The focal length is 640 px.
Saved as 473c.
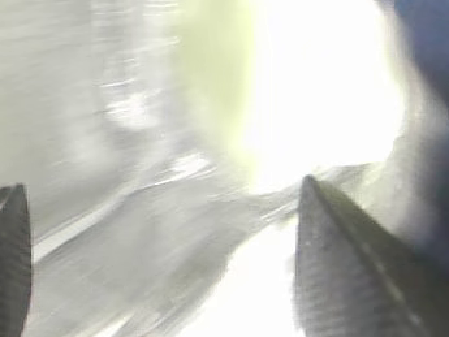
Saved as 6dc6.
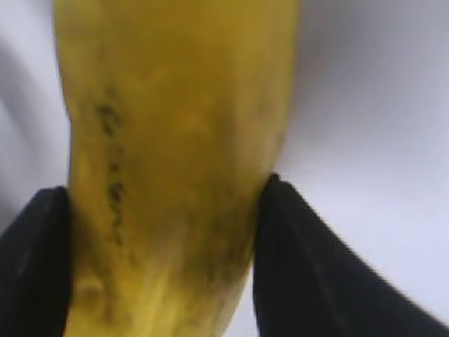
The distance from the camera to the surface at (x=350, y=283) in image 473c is 9.6 cm.
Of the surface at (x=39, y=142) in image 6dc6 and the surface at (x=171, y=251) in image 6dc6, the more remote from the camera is the surface at (x=39, y=142) in image 6dc6.
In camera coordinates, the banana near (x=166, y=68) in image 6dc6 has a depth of 8.9 cm.
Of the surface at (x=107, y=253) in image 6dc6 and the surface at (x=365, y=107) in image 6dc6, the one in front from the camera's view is the surface at (x=107, y=253) in image 6dc6.
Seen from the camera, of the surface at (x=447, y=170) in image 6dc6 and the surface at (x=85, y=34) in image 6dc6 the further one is the surface at (x=447, y=170) in image 6dc6.
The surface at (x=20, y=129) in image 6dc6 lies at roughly 16.1 cm from the camera.
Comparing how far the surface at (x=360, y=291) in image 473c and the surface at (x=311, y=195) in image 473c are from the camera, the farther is the surface at (x=311, y=195) in image 473c.
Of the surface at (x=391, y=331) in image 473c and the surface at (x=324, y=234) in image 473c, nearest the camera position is the surface at (x=391, y=331) in image 473c.
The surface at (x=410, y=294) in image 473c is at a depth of 8.6 cm.
